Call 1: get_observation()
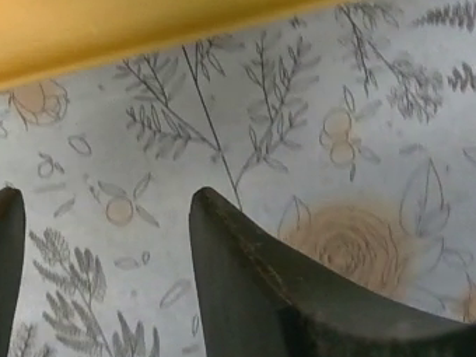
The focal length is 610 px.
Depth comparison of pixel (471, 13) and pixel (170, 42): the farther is pixel (471, 13).
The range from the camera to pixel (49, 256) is 20.0 cm.
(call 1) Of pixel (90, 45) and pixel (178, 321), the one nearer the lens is pixel (90, 45).
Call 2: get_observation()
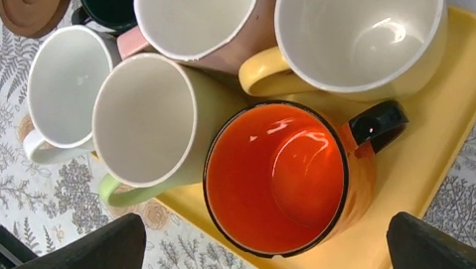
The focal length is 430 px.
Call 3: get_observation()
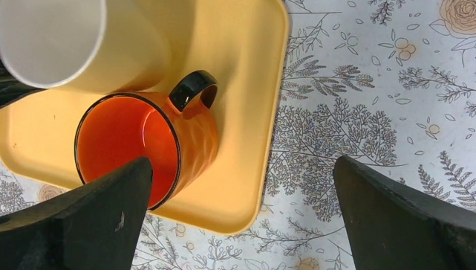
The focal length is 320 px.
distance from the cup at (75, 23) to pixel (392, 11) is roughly 23.8 cm
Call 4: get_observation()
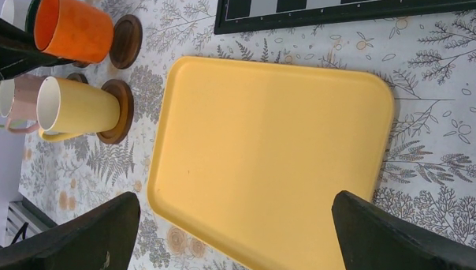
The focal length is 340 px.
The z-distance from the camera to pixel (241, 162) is 39.8 cm.
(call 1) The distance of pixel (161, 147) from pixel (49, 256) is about 5.3 cm.
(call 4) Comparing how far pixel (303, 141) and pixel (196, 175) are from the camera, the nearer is pixel (303, 141).
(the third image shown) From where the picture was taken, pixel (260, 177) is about 29.3 cm away.
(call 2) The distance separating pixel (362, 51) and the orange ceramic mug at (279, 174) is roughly 10.4 cm.
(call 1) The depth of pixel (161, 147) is 19.9 cm.
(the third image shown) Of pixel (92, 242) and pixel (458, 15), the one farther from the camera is pixel (458, 15).
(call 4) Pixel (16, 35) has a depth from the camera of 49.7 cm.
